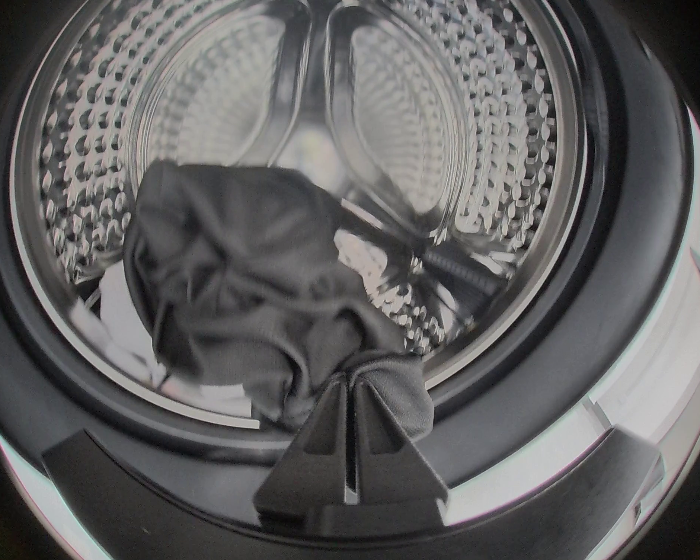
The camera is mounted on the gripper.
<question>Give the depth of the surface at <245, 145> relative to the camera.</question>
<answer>17.8cm.</answer>
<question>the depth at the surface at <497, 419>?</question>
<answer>9.1cm, roughly.</answer>
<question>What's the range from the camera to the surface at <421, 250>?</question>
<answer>Its depth is about 33.2cm.</answer>
